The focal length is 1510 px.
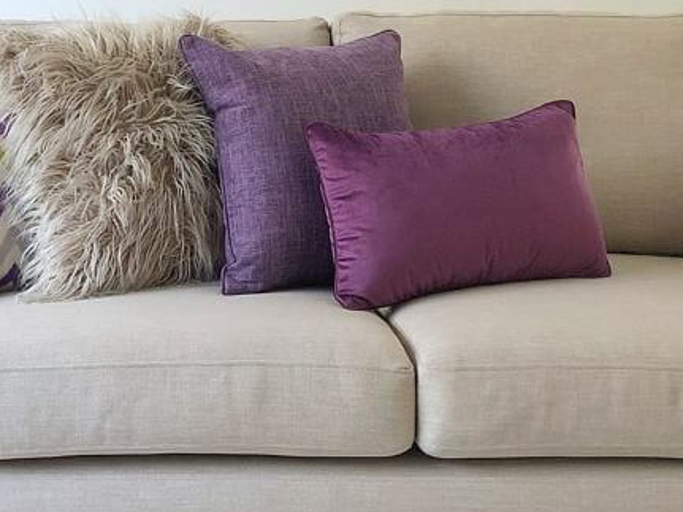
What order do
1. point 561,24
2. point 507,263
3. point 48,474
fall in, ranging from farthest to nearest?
1. point 561,24
2. point 507,263
3. point 48,474

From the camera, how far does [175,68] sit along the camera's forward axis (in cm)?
247

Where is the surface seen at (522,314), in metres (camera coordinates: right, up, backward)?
(0.25, -0.08, -2.22)

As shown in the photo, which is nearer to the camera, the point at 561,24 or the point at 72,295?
the point at 72,295

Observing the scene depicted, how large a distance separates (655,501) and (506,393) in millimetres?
266

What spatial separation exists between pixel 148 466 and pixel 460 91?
103 cm

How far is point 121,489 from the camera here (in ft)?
6.74

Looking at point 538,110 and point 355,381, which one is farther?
point 538,110

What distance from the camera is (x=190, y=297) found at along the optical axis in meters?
2.32

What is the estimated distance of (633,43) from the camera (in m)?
2.87

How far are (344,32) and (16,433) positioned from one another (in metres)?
1.11

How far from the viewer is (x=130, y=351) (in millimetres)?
2040

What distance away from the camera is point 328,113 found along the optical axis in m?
2.45

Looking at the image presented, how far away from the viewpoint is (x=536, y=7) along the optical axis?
364cm

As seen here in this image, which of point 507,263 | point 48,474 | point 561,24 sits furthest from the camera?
point 561,24

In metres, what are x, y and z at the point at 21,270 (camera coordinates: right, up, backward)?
(-0.50, -0.02, -2.34)

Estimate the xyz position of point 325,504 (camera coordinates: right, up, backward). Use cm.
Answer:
(-2, -34, -210)

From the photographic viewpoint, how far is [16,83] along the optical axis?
237 cm

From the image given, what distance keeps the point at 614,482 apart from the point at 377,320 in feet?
1.29

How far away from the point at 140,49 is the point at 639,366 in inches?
36.9

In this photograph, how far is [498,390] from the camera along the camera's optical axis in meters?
2.09

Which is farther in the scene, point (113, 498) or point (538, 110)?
point (538, 110)

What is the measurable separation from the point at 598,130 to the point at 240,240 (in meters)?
0.76
